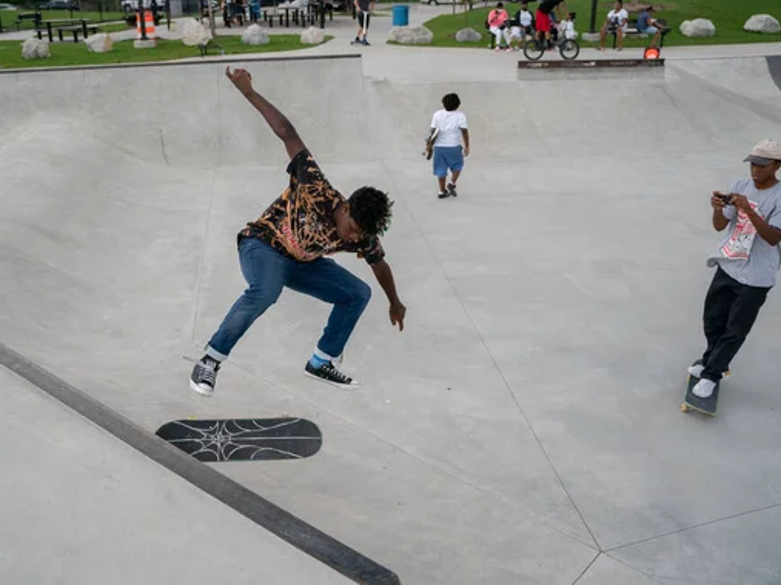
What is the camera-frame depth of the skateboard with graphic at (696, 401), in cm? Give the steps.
Edge pixels: (693, 376), (684, 412)
Actual span parallel to the image plane ≈ 23.2 cm
Apparent span = √((693 − 684)² + (412 − 376)²) = 37 px
Focal length ≈ 710 px
Depth = focal length × actual span / apparent span = 710 × 23.2 / 37 = 445.2 cm
